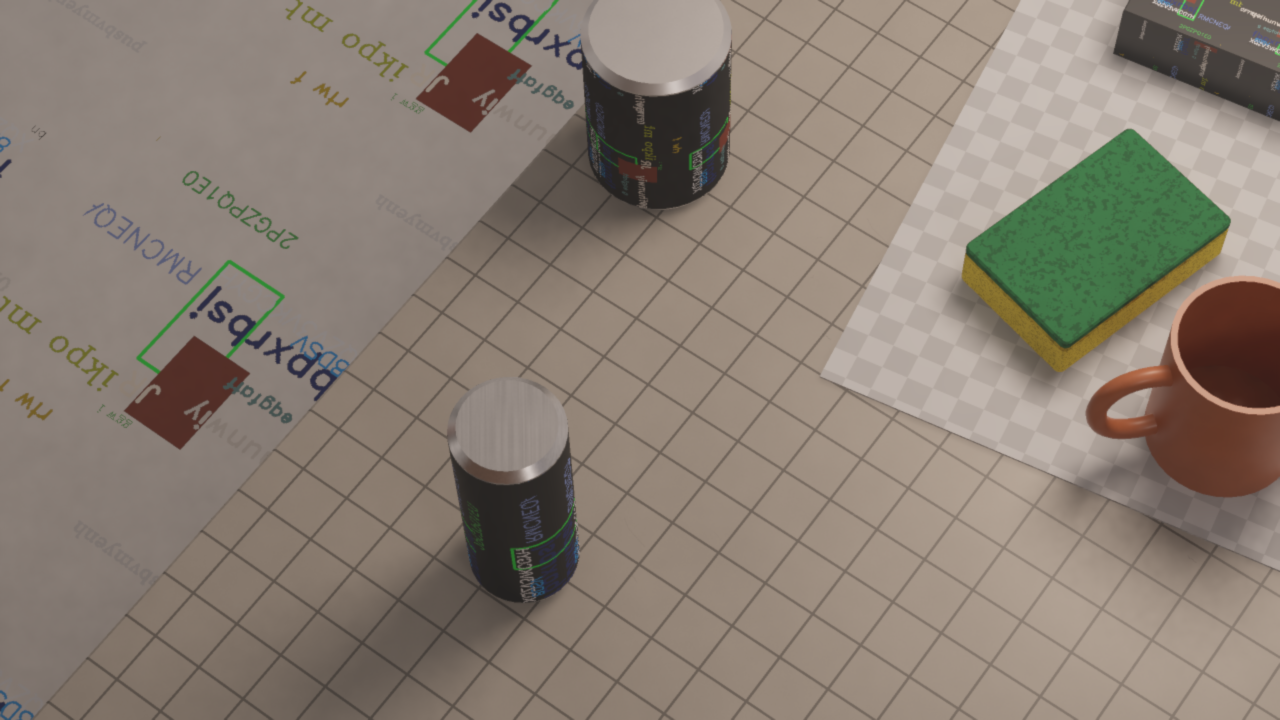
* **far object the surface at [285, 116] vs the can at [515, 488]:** the surface at [285, 116]
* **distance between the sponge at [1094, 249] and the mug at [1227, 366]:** 0.09 metres
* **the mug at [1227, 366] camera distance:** 1.29 metres
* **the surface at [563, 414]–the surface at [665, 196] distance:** 0.22 metres
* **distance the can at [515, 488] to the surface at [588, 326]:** 0.20 metres
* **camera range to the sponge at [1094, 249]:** 1.29 metres
